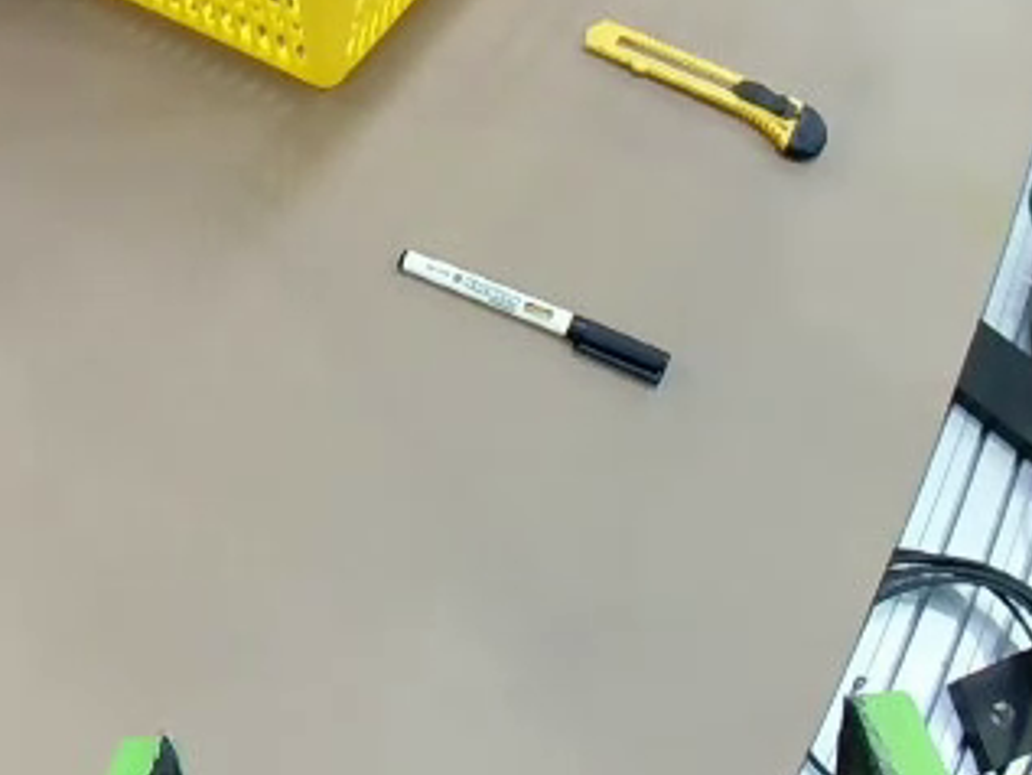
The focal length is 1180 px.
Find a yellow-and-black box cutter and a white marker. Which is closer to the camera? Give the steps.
Yellow-and-black box cutter: at (708, 89), depth ≈ 62.5 cm
White marker: at (535, 314), depth ≈ 55.4 cm
Depths: 55.4 < 62.5
Answer: white marker
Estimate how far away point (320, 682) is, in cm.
47.4
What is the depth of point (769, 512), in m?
0.522
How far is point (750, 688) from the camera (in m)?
0.484
